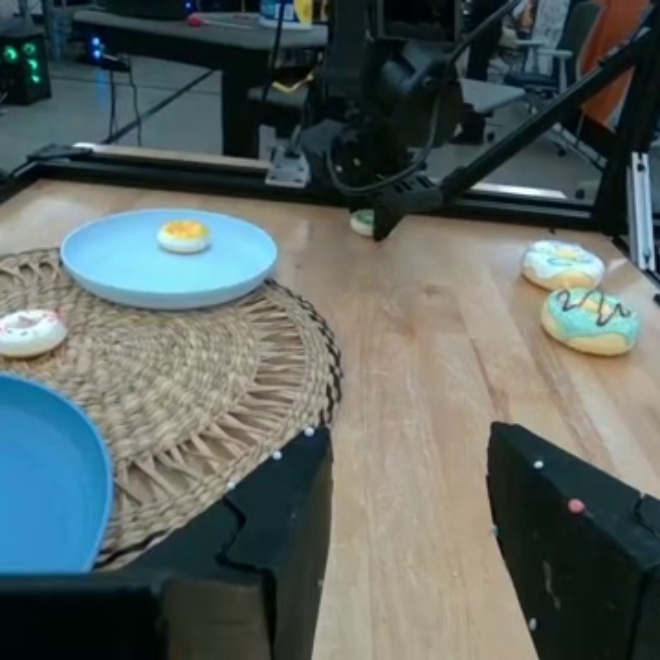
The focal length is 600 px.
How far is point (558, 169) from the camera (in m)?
3.490
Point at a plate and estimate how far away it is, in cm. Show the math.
Position in the image: (138, 275)
Edges: (63, 259), (275, 259)
Span in pixels = 275 − 63 = 212 px
True span ≈ 17.8 cm
Distance = focal length × true span / span in pixels = 600 × 17.8 / 212 = 50.4 cm
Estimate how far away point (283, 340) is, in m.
0.457
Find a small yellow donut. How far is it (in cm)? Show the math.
Position in the image: (184, 237)
Edges: (158, 236), (208, 236)
Span in pixels = 208 − 158 = 50 px
True span ≈ 4.5 cm
Distance = focal length × true span / span in pixels = 600 × 4.5 / 50 = 54.0 cm
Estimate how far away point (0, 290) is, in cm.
47.7
